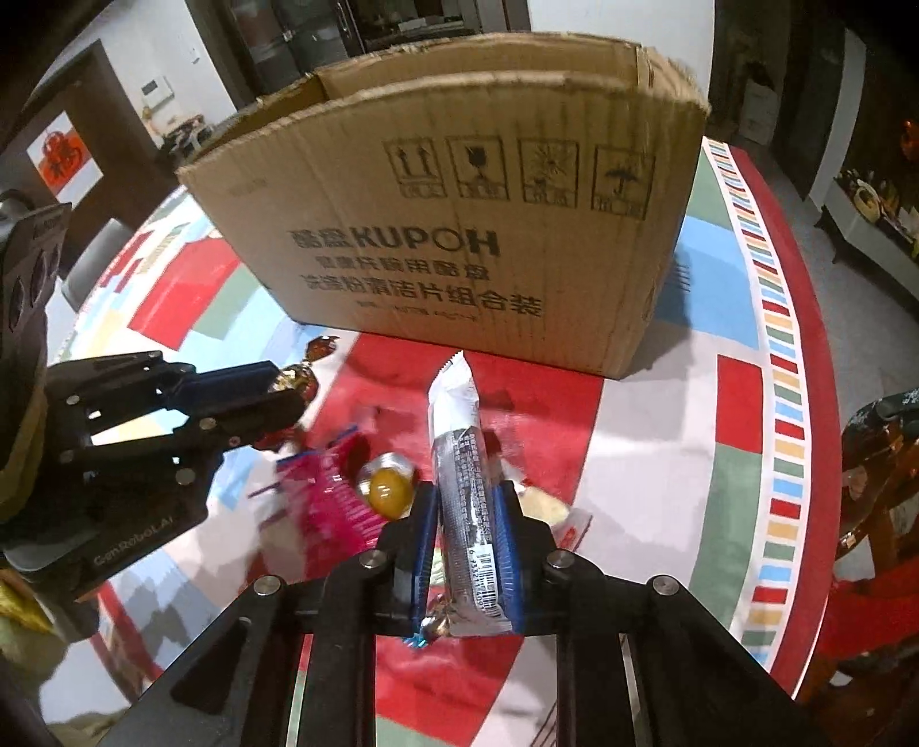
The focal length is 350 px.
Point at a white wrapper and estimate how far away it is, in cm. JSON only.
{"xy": [458, 447], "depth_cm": 12.3}
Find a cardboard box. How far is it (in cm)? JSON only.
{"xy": [493, 193], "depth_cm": 9.8}
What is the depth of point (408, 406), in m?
0.197
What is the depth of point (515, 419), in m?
0.184
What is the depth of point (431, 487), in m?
0.115
